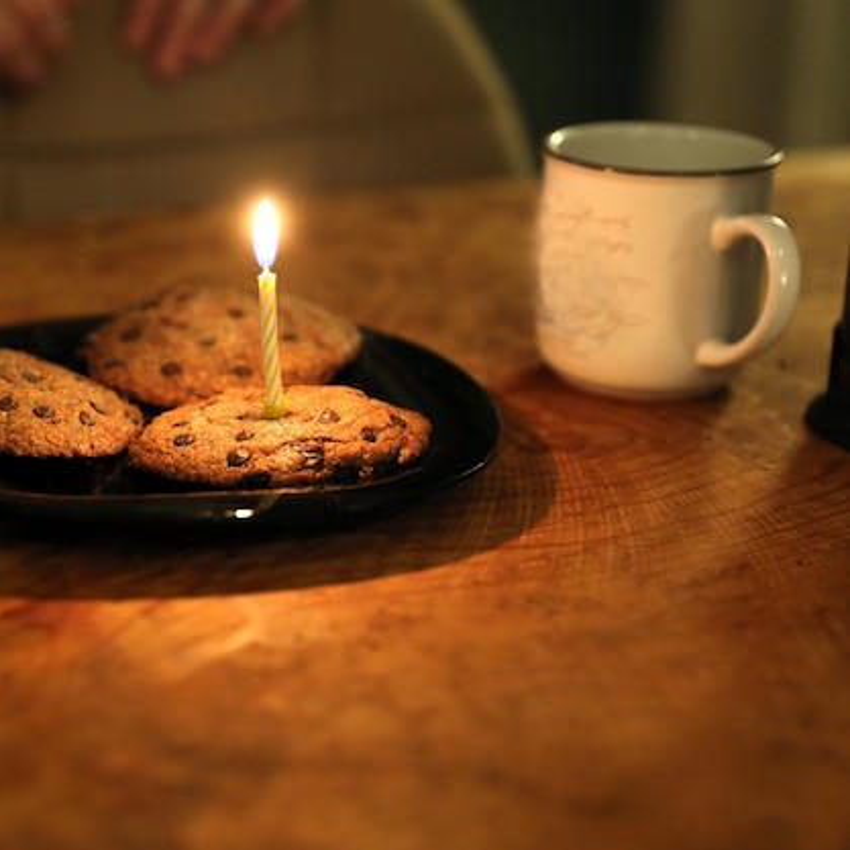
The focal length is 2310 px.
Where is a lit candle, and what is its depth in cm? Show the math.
Location: (270, 308)
Edge pixels: (263, 200), (276, 418)
Size in pixels = sqrt((276 - 263)**2 + (418 - 200)**2) = 218 px
Real size ~ 7.3 cm
Distance = focal length * real size / size in pixels = 2310 * 7.3 / 218 = 77.4 cm
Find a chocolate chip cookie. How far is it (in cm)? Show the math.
Location: (284, 441)
Edge pixels: (129, 449), (429, 433)
Size in pixels = sqrt((429 - 129)**2 + (449 - 433)**2) = 300 px
Real size ~ 9.4 cm
Distance = focal length * real size / size in pixels = 2310 * 9.4 / 300 = 72.4 cm
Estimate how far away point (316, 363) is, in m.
0.809
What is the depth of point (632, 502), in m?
0.756
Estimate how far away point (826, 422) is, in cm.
81.5
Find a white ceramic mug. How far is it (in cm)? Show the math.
Location: (659, 257)
Edge pixels: (655, 398), (663, 123)
Size in pixels = sqrt((663 - 655)**2 + (398 - 123)**2) = 275 px
Real size ~ 9.9 cm
Distance = focal length * real size / size in pixels = 2310 * 9.9 / 275 = 83.2 cm
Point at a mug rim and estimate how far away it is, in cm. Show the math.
Location: (659, 131)
Edge pixels: (543, 141), (781, 153)
Size in pixels = sqrt((781 - 543)**2 + (153 - 141)**2) = 238 px
Real size ~ 9.0 cm
Distance = focal length * real size / size in pixels = 2310 * 9.0 / 238 = 87.4 cm
